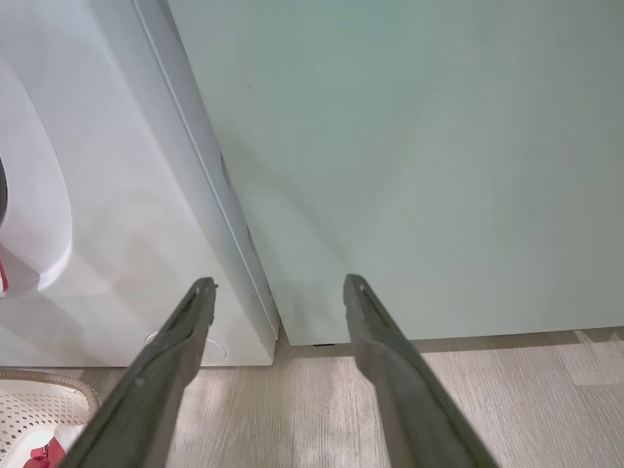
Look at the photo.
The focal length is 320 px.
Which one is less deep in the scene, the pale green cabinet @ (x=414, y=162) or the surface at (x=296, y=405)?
the pale green cabinet @ (x=414, y=162)
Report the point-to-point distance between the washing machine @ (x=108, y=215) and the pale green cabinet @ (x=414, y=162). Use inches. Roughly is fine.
approximately 10 inches
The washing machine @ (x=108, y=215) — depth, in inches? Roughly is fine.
approximately 10 inches
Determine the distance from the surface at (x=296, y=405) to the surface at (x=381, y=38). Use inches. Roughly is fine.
approximately 18 inches
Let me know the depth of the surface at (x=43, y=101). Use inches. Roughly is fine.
approximately 7 inches
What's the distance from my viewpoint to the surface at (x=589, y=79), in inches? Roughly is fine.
approximately 8 inches
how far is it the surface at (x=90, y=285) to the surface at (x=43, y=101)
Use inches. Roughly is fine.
approximately 8 inches
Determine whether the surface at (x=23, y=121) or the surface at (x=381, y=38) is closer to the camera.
the surface at (x=381, y=38)
